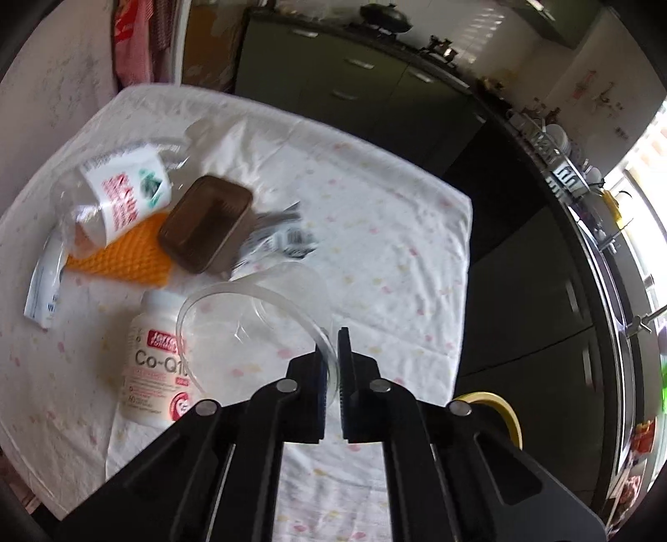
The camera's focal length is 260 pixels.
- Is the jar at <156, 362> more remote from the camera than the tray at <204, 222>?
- no
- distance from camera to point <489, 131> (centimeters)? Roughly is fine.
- 86 cm
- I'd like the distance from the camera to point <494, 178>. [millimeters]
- 816 mm
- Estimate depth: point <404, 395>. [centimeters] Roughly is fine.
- 7 cm
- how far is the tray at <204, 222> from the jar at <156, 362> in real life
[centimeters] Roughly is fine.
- 10 cm
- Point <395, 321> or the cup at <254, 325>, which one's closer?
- the cup at <254, 325>
